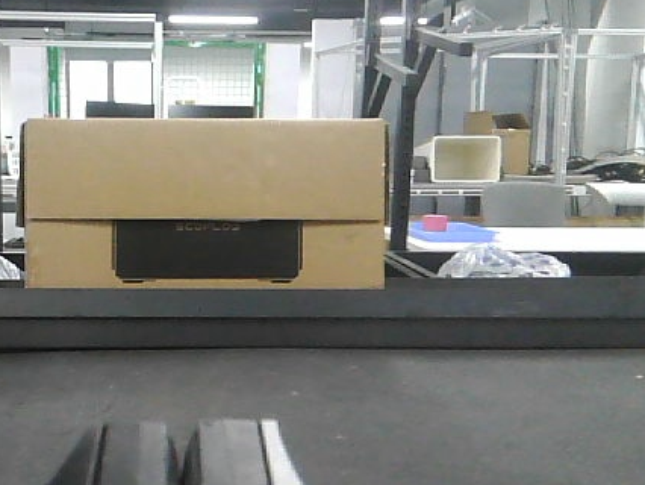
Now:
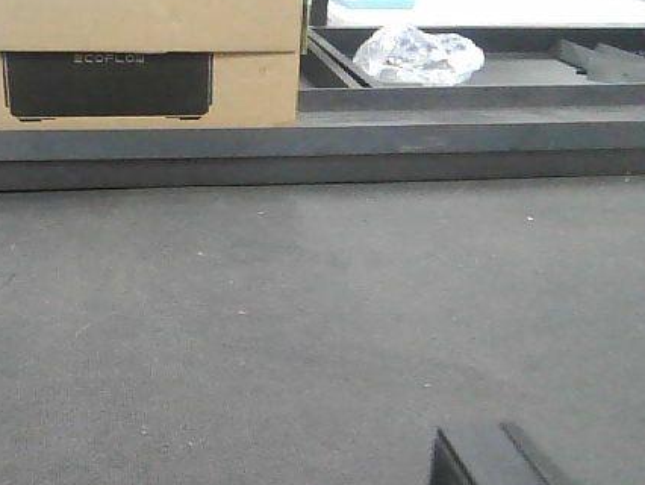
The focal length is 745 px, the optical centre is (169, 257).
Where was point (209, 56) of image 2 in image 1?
[299, 224]
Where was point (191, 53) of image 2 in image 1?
[282, 221]
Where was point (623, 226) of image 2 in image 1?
out of view
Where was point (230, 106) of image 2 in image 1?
[319, 272]
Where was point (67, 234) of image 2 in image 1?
[163, 378]
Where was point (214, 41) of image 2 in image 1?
[303, 210]
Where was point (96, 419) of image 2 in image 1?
out of view
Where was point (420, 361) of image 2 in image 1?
[537, 480]
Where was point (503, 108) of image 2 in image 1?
[595, 295]
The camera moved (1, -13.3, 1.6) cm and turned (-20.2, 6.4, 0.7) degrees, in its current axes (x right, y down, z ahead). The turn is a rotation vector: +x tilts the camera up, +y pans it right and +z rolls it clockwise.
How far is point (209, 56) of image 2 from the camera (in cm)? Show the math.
In image 1: (299, 224)
Lens distortion: small
Corrected for the turn = (299, 224) rotated by (20.2, -6.4, -0.7) degrees = (219, -54)
Shift in y = -54 - 56 = -110 px
Pixels from centre = -54 - 257 = -311 px
Depth = (focal length * move down - pixels from centre * move ahead) / shift = (745 * (-13.3) - (-311) * 1.6) / (-110) = (-9908.5 - (-497.6)) / (-110) = -9410.9 / (-110) = 85.6 cm
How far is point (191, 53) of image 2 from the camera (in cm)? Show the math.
In image 1: (282, 221)
Lens distortion: small
Corrected for the turn = (282, 221) rotated by (20.2, -6.4, -0.7) degrees = (201, -58)
Shift in y = -58 - 53 = -111 px
Pixels from centre = -58 - 257 = -315 px
Depth = (focal length * move down - pixels from centre * move ahead) / shift = (745 * (-13.3) - (-315) * 1.6) / (-111) = (-9908.5 - (-504)) / (-111) = -9404.5 / (-111) = 84.7 cm
